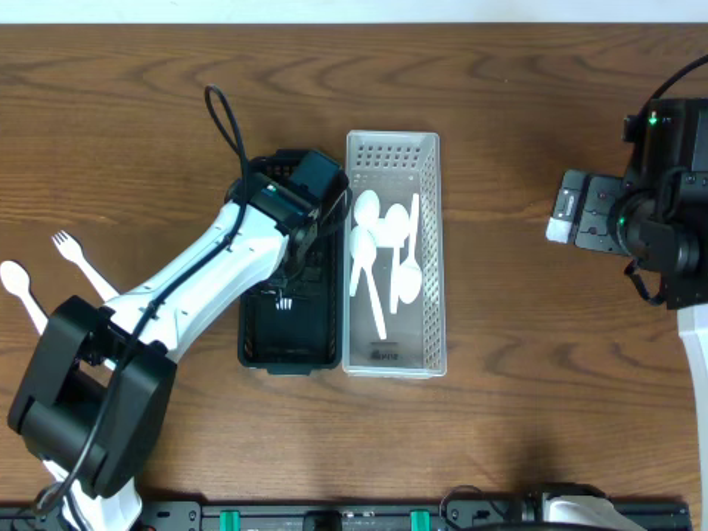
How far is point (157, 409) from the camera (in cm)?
46.6
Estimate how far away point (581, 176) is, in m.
0.606
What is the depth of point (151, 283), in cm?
49.9
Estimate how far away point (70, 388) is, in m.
0.485
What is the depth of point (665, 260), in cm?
43.2
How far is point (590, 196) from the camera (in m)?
0.589
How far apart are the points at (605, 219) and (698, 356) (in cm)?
19.0
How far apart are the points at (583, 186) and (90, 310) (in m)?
0.440
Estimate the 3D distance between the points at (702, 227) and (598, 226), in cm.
17.9
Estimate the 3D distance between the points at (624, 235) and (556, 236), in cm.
8.3
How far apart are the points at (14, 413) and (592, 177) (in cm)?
50.6
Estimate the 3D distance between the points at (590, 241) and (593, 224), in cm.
1.5
